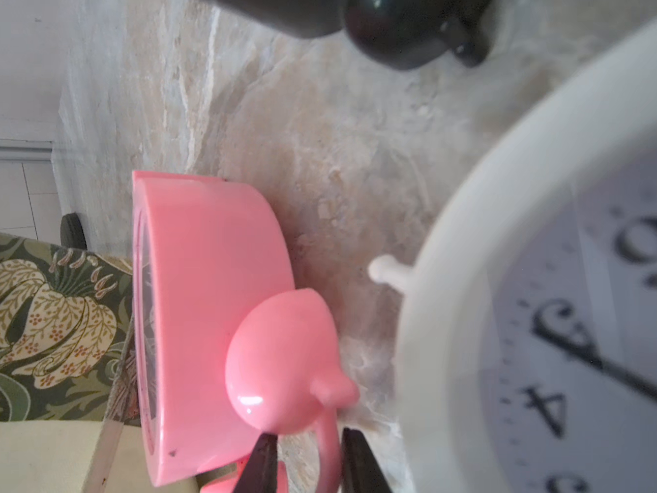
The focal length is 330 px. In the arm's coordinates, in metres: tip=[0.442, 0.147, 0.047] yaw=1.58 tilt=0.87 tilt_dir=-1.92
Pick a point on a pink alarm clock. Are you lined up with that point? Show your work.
Pink alarm clock: pixel (206, 300)
Where the gripper would land if lowered vertically: (377, 399)
Error right in the image ≈ -0.025 m
Error up in the image ≈ 0.037 m
Image right, in the arm's axes = (cos(yaw), sin(yaw)) = (cos(1.58), sin(1.58)) = (-0.009, 1.000)
Image up, in the arm's axes = (-sin(yaw), cos(yaw)) = (-1.000, -0.009)
Move = error right * image right + error up * image up = -0.025 * (-0.009, 1.000) + 0.037 * (-1.000, -0.009) = (-0.037, -0.025) m
Target = tip + move = (0.442, 0.147) + (-0.037, -0.025) = (0.405, 0.122) m
Length of the move = sqrt((-0.037)^2 + (-0.025)^2) = 0.045 m
Lined up (within 0.02 m)? 0.045 >= 0.02, so no
